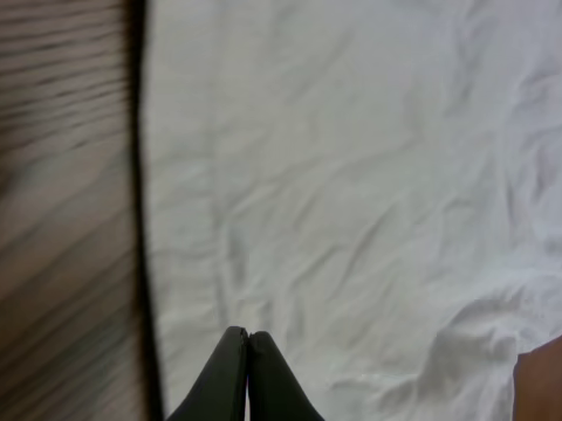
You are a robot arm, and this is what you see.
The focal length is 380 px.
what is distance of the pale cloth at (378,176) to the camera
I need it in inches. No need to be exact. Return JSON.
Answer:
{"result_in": 9}
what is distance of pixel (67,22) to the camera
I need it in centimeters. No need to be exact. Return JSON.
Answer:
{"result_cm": 12}
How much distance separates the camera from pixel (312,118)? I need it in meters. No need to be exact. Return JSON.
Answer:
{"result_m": 0.19}
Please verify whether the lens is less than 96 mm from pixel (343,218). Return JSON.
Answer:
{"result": false}
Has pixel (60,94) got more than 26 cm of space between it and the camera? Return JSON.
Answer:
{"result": false}
